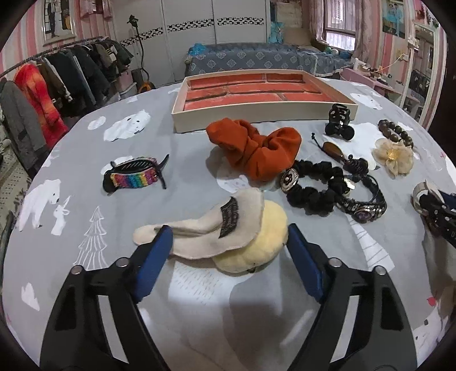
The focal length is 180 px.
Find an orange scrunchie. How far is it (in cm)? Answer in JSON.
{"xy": [262, 156], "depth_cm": 15.3}
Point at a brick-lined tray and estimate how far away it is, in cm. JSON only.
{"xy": [254, 96], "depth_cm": 33.0}
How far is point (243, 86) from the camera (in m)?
0.381
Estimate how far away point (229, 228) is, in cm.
10.6
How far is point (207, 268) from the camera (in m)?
0.120
